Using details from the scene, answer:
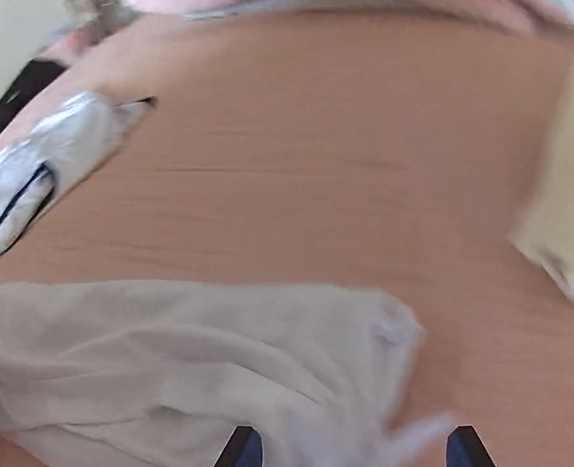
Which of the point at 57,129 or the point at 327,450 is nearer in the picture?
the point at 327,450

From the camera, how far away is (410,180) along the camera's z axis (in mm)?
310

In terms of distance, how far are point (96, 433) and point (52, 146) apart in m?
0.475

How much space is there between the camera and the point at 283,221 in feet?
1.027

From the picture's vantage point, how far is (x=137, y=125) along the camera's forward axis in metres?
0.513

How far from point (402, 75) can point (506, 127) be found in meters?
0.146

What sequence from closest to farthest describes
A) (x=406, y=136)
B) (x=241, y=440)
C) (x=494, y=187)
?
(x=241, y=440) < (x=494, y=187) < (x=406, y=136)

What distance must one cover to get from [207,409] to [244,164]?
231 millimetres

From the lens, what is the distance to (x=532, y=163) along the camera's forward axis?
11.58 inches

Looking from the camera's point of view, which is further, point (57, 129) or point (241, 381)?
point (57, 129)

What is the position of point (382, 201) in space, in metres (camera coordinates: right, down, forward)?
(0.072, -0.026, 0.301)

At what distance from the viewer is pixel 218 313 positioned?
26.4 cm

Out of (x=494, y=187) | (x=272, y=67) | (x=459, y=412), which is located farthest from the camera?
(x=272, y=67)

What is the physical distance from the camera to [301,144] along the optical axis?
1.231ft

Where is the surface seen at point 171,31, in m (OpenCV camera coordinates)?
(-0.276, -0.473, 0.810)

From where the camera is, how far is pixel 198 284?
11.41 inches

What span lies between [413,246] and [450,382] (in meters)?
0.101

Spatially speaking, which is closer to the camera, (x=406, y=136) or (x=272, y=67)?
(x=406, y=136)

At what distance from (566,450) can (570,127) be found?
7.99 inches

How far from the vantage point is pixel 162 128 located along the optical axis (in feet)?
1.577

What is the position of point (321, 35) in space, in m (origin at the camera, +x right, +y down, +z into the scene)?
(0.038, -0.305, 0.558)

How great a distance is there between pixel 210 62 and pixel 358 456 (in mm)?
588

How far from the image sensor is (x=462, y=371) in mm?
199
